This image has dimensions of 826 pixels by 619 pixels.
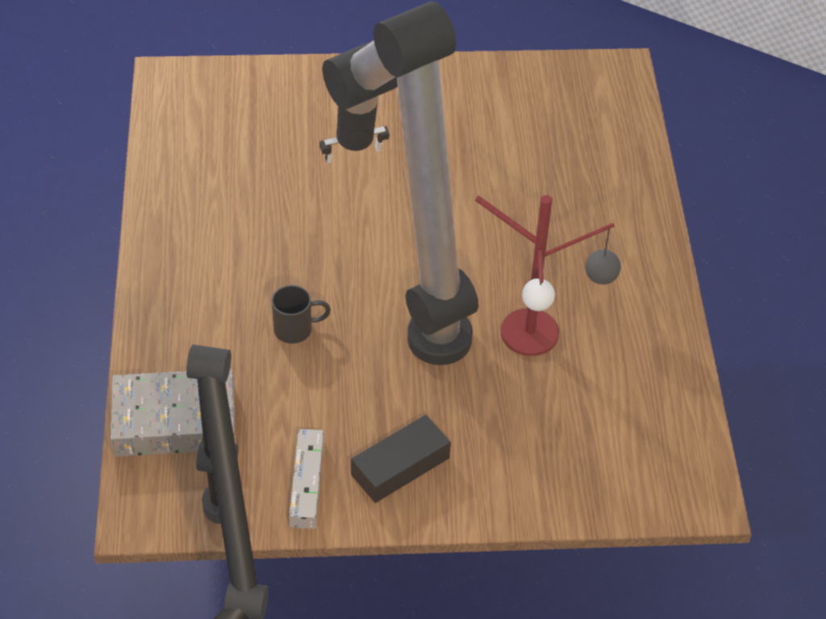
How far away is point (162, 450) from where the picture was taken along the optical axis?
294.4 cm

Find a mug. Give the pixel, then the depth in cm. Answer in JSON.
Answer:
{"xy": [294, 313], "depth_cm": 305.4}

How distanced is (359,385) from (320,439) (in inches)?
6.58

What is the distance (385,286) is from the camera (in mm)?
3212

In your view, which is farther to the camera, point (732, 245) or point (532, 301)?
point (732, 245)

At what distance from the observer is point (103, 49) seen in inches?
187.14

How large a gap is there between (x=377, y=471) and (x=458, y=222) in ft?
2.17

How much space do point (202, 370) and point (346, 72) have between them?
606mm

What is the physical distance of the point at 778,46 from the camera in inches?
187.83

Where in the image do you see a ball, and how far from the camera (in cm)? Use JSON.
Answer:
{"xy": [538, 295], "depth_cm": 286.2}

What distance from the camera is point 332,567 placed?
3687mm

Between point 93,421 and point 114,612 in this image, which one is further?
point 93,421

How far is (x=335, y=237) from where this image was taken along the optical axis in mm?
3291

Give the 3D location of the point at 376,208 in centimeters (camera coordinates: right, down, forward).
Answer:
(-7.4, -20.5, 334.3)

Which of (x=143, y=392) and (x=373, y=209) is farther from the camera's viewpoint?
(x=373, y=209)

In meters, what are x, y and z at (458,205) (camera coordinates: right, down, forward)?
(0.093, -0.213, 3.354)

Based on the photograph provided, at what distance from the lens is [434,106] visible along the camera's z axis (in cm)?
272.7

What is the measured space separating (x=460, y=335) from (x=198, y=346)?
670 millimetres

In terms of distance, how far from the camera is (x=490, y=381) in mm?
3071
